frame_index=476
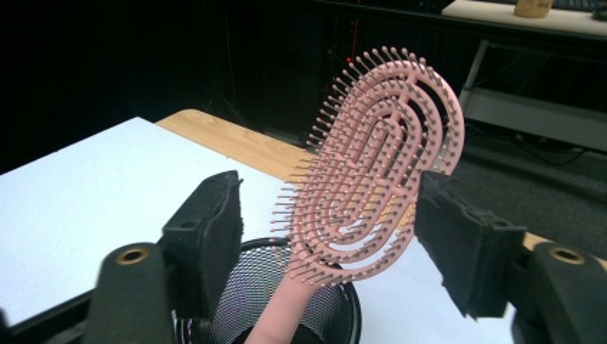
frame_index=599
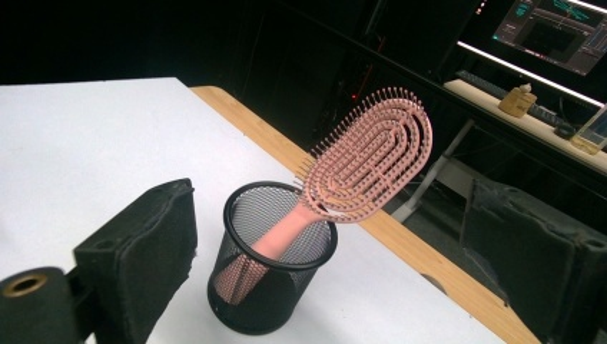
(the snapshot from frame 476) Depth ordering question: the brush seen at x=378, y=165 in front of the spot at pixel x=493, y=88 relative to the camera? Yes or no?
yes

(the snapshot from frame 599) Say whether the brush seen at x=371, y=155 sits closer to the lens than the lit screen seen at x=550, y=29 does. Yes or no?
yes

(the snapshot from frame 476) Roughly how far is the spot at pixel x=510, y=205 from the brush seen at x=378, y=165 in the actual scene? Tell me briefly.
Somewhere around 149 cm.

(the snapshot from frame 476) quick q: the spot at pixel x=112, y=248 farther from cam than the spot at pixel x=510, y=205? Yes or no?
no

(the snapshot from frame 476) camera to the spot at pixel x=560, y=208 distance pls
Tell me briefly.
The depth is 136 cm.

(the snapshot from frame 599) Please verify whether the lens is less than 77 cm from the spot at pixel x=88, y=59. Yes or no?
no

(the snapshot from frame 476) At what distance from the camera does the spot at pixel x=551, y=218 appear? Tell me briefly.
I'd estimate 131 cm.

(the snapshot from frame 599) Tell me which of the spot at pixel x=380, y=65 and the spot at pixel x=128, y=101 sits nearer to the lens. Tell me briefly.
Should be the spot at pixel x=128, y=101.

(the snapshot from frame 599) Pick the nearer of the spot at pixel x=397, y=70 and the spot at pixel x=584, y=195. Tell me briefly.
The spot at pixel x=397, y=70 sits closer.

